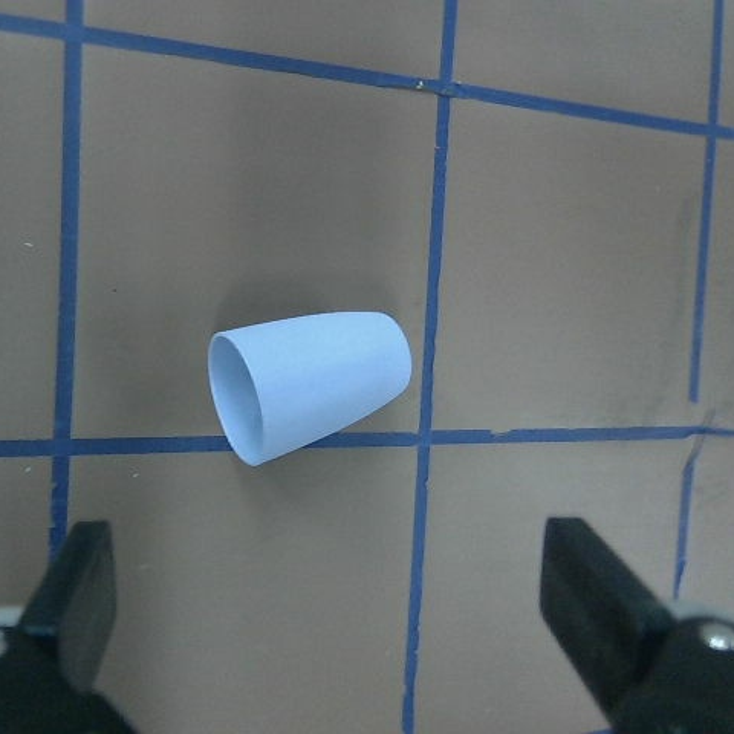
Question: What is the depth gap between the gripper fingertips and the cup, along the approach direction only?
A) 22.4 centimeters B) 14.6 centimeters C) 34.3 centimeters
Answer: A

